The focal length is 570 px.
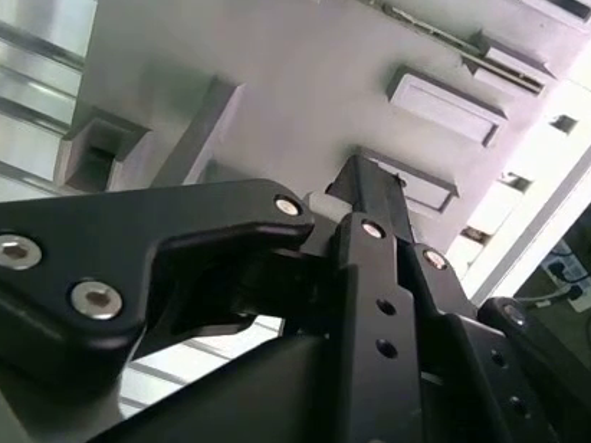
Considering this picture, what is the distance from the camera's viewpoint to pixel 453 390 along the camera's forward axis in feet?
0.306

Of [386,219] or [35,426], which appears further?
[386,219]

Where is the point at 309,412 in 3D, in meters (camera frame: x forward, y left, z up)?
(0.078, -0.002, -0.026)

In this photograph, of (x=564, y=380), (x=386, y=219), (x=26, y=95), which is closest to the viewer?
(x=564, y=380)

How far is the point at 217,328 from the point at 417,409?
0.050m

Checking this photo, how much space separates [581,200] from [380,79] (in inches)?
5.35

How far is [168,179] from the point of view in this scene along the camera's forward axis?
0.201 meters

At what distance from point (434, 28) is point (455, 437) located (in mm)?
218

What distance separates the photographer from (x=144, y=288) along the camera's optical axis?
0.081 metres

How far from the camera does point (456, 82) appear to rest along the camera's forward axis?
273 millimetres

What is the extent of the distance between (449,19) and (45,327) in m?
0.239

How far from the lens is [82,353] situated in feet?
0.228

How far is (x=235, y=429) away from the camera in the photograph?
0.232 feet

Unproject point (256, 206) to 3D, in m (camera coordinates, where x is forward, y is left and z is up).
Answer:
(0.113, 0.007, 0.003)

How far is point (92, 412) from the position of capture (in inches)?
2.90

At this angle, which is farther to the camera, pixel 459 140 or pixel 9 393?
pixel 459 140

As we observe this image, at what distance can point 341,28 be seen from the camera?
265 millimetres

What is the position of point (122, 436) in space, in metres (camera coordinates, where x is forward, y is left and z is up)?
(0.064, 0.019, -0.024)

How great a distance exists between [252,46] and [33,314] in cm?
22.6

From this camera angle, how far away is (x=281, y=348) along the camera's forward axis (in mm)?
88

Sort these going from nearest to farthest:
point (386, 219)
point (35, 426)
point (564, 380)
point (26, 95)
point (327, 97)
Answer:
point (35, 426)
point (564, 380)
point (386, 219)
point (327, 97)
point (26, 95)

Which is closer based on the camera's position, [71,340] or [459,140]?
[71,340]

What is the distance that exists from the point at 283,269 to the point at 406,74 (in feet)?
0.570
